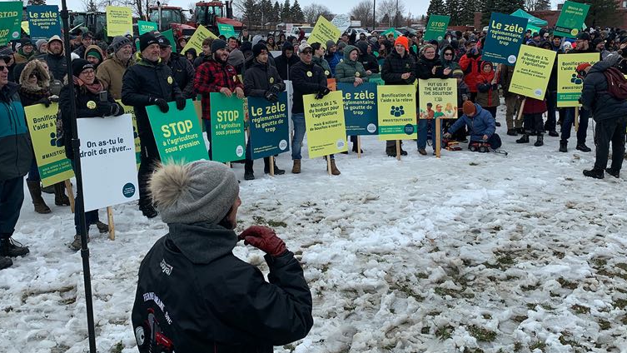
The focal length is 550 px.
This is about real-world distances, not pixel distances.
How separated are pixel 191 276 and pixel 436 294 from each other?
348 centimetres

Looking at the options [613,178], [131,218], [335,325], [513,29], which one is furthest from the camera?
[513,29]

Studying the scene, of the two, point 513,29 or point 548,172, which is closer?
point 548,172

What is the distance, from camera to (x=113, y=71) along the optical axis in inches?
311

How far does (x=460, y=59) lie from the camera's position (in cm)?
1198

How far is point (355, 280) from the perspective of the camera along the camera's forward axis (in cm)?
523

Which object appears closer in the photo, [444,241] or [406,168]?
[444,241]

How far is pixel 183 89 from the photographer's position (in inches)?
341

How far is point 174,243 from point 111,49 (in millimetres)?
8386

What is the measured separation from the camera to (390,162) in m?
9.97

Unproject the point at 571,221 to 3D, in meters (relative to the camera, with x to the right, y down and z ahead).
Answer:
(3.21, 0.55, 6.88)

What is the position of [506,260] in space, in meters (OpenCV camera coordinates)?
(2.01, 0.87, 5.75)

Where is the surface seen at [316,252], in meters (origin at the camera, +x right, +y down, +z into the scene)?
(0.04, 0.81, 5.89)

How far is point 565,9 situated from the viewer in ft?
49.5

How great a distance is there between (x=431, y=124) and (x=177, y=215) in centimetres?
1003

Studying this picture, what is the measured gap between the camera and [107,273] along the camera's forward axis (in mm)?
5409

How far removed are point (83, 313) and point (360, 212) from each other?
12.0 ft

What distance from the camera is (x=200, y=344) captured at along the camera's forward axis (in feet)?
6.53

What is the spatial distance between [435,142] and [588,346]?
6564mm

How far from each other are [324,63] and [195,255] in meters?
8.92

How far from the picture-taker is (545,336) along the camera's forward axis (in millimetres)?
4250

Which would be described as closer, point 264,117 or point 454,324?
point 454,324

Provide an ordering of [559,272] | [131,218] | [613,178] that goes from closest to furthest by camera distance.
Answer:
1. [559,272]
2. [131,218]
3. [613,178]
